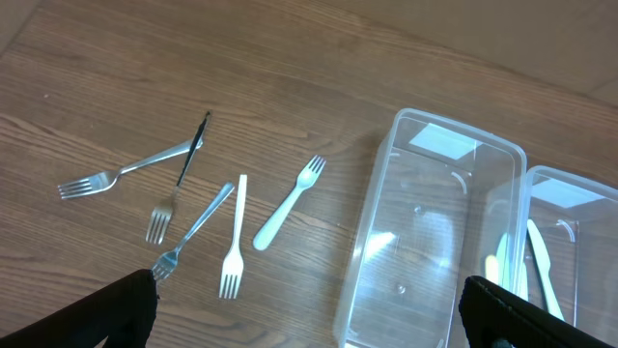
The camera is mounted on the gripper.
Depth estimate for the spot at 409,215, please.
About 474 millimeters from the camera.
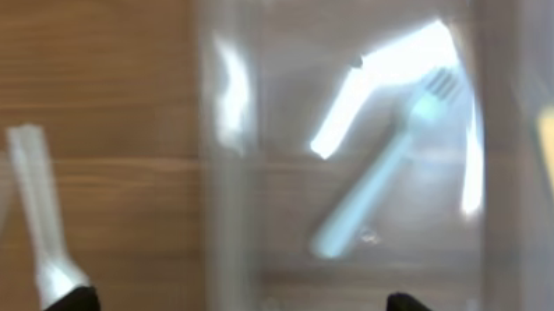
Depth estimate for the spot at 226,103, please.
About 335 millimeters from the camera.
